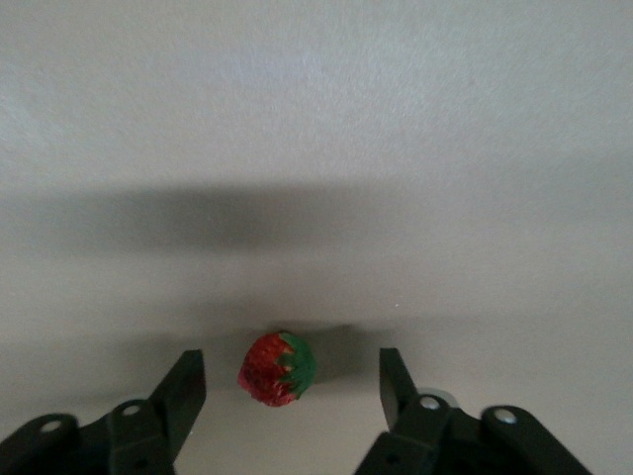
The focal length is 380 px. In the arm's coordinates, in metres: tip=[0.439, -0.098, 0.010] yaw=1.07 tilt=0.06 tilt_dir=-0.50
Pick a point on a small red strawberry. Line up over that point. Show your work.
Small red strawberry: pixel (278, 370)
Going straight down, the gripper lands at: (293, 378)
Error right in the picture ≈ -0.007 m
Error up in the picture ≈ 0.008 m
Picture right, in the arm's axes = (cos(yaw), sin(yaw)) = (cos(1.07), sin(1.07)) = (0.480, 0.877)
Picture up, in the arm's axes = (-sin(yaw), cos(yaw)) = (-0.877, 0.480)
Move = error right × picture right + error up × picture up = -0.007 × (0.480, 0.877) + 0.008 × (-0.877, 0.480) = (-0.010, -0.002) m
Goal = tip + move = (0.439, -0.098) + (-0.010, -0.002) = (0.429, -0.100) m
Length of the move = √((-0.010)² + (-0.002)²) = 0.010 m
Lined up before the move (within 0.02 m)? 0.010 < 0.02, so yes
